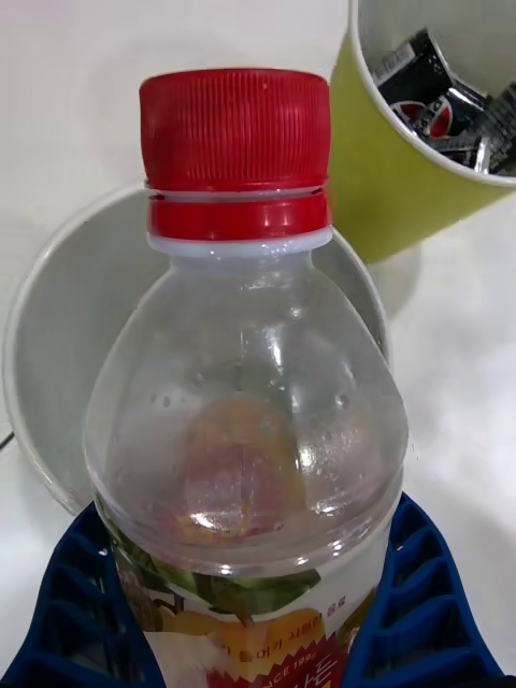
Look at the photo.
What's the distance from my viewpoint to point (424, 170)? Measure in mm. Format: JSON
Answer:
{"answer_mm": 284}
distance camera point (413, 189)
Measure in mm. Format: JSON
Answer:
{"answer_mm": 310}
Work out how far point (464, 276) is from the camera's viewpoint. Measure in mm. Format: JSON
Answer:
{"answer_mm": 527}
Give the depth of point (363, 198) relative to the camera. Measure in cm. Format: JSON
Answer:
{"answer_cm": 35.4}
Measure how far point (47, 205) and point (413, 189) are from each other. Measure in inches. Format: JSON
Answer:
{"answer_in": 14.3}
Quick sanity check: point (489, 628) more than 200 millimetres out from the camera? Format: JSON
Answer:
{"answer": true}
